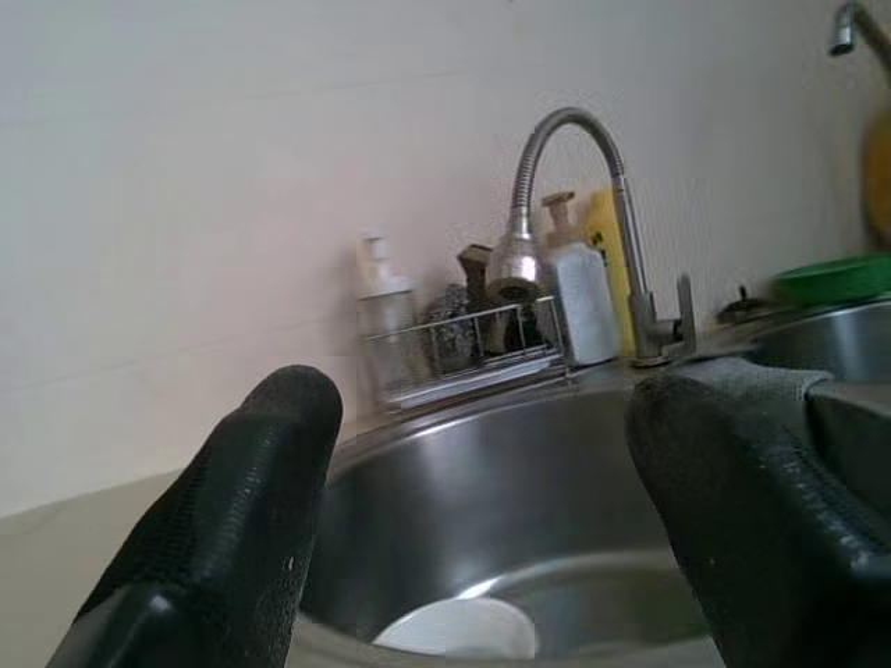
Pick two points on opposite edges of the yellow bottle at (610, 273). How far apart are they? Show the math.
Physical span ≈ 19.2 cm
Edges: (596, 192), (624, 354)
Span in the image = sqrt((624 - 596)^2 + (354 - 192)^2) = 164 px
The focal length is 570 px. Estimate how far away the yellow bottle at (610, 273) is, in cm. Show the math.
Depth = focal length * physical span / span in the image = 570 * 19.2 / 164 = 66.7 cm
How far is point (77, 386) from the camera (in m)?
0.53
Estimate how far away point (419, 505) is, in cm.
49.8
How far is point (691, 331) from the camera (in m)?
0.55
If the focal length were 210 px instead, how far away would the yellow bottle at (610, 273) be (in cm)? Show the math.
Depth = focal length * physical span / span in the image = 210 * 19.2 / 164 = 24.6 cm
